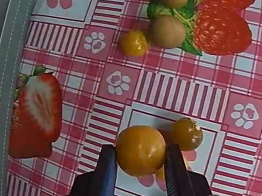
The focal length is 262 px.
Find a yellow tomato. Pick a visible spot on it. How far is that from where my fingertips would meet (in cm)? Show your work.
Where the fingertips would meet: pixel (141, 159), depth ~ 12.9 cm
Yellow tomato: pixel (140, 150), depth ~ 11.2 cm
Ahead = object depth - fingertip depth = 11.2 - 12.9 = -1.7 cm
Right of the fingertips ~ 0.0 cm
Down from the fingertips ~ -0.9 cm
Distance = sqrt(ahead**2 + right**2 + down**2) = sqrt((-1.7)**2 + 0.0**2 + (-0.9)**2) = 1.9 cm
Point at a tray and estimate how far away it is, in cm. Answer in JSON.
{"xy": [9, 69], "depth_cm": 21.7}
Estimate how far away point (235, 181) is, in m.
0.17
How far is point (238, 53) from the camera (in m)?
0.18
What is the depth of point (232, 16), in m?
0.19
